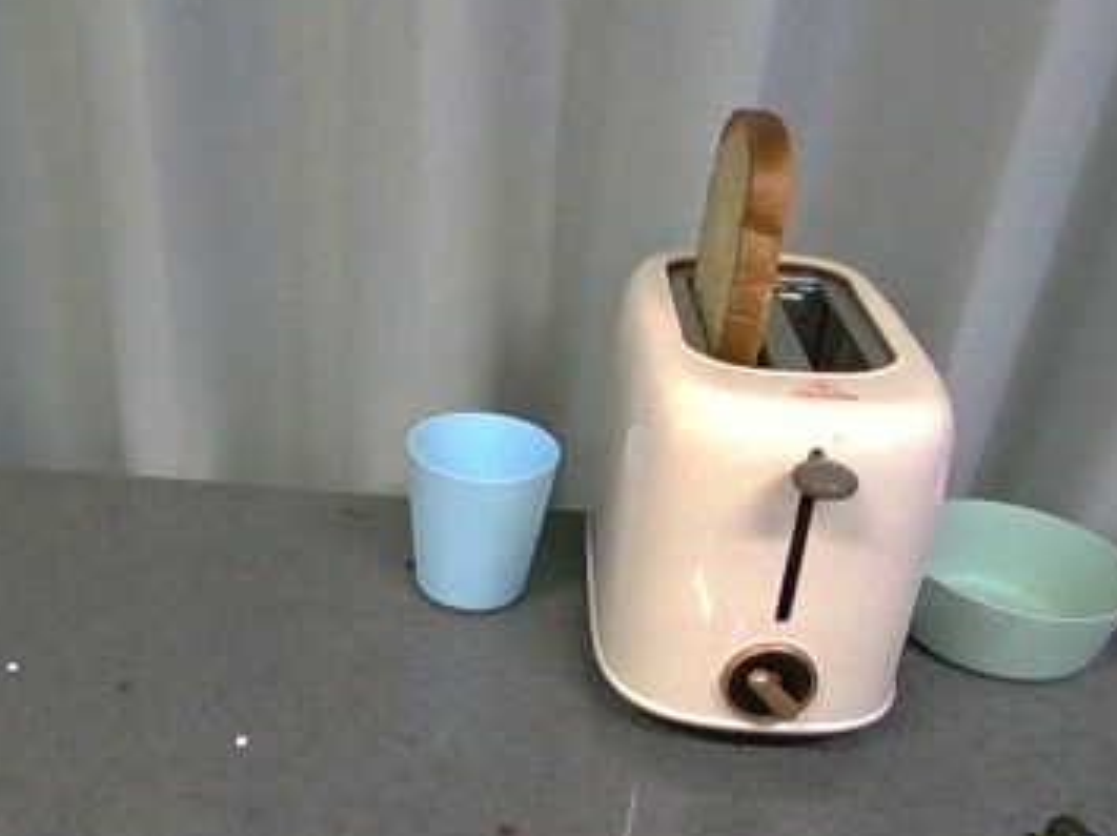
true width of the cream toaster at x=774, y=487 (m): 0.135
